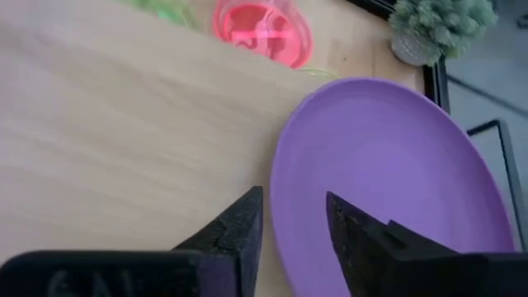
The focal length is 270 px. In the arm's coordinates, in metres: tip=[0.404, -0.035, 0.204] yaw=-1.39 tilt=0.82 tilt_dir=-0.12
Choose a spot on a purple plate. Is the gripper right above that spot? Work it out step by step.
Purple plate: at (373, 147)
Where the gripper would land: (251, 219)
Error right in the picture ≈ 0.099 m
Error up in the picture ≈ 0.061 m
Picture right, in the arm's axes = (cos(yaw), sin(yaw)) = (cos(-1.39), sin(-1.39)) = (0.180, -0.984)
Picture up, in the arm's axes = (-sin(yaw), cos(yaw)) = (0.984, 0.180)
Move = error right × picture right + error up × picture up = 0.099 × (0.180, -0.984) + 0.061 × (0.984, 0.180) = (0.078, -0.086) m
New position = tip + move = (0.404, -0.035) + (0.078, -0.086) = (0.482, -0.121) m
Distance to move = √(0.078² + (-0.086)²) = 0.116 m
Lined up (within 0.02 m)? 0.116 ≥ 0.02, so no
